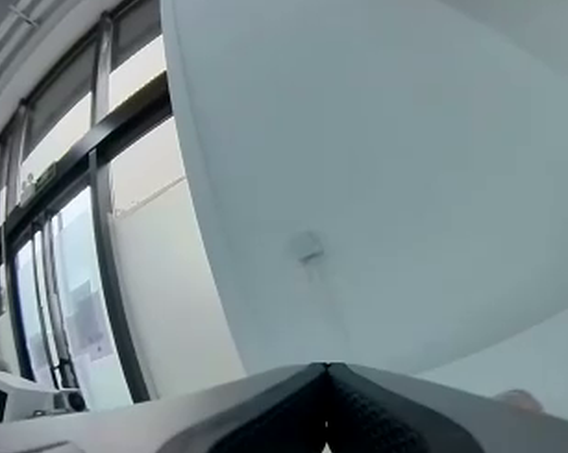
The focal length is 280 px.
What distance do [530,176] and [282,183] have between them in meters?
0.87

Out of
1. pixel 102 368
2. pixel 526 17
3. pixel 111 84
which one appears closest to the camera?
pixel 526 17

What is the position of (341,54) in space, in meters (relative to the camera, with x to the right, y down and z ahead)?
(0.220, -0.715, 1.030)

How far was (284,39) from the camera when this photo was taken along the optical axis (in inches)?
45.08

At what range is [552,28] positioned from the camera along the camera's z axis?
0.72 m

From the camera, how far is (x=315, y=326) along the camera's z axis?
0.88m

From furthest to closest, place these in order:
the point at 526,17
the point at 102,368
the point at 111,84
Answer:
the point at 111,84 > the point at 102,368 > the point at 526,17

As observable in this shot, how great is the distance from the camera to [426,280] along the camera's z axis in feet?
2.57

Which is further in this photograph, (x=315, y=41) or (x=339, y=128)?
(x=315, y=41)

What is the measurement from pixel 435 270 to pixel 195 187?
3.127 ft

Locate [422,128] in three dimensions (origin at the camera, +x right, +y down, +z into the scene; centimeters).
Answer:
(47.6, -34.8, 86.5)

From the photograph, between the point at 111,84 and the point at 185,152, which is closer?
the point at 185,152

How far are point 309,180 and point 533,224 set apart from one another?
778 mm

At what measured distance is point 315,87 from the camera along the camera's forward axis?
103.9 centimetres

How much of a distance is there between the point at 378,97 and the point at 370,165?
0.923ft

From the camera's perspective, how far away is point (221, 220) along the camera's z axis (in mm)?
1069

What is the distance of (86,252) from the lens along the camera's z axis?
1788 millimetres

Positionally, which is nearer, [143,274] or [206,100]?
[206,100]

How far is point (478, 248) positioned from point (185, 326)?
1.40 m

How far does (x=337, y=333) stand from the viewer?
851 millimetres

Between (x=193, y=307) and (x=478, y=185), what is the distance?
140.2 centimetres

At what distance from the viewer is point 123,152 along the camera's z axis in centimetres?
189.8

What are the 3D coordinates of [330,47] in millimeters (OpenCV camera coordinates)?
(178, -765, 1054)
